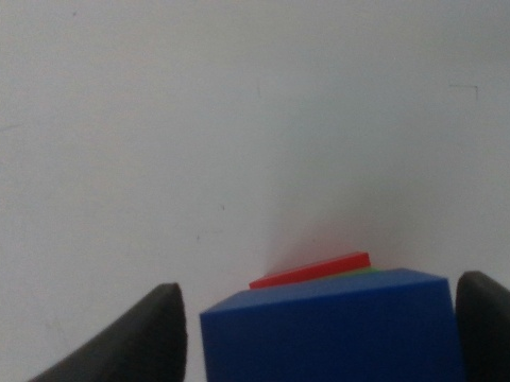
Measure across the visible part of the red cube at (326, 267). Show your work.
Physical size ≈ 6.2 cm
Edge pixels: (248, 284), (369, 258)
Size in pixels = √((369 − 248)² + (284 − 258)²) = 124 px
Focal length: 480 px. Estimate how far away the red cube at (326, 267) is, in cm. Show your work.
Distance = focal length × physical size / size in pixels = 480 × 6.2 / 124 = 24.0 cm
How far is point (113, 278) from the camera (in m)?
0.245
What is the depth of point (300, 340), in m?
0.094
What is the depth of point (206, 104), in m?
0.257
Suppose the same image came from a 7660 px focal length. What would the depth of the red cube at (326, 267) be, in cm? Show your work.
Distance = focal length × physical size / size in pixels = 7660 × 6.2 / 124 = 383.0 cm
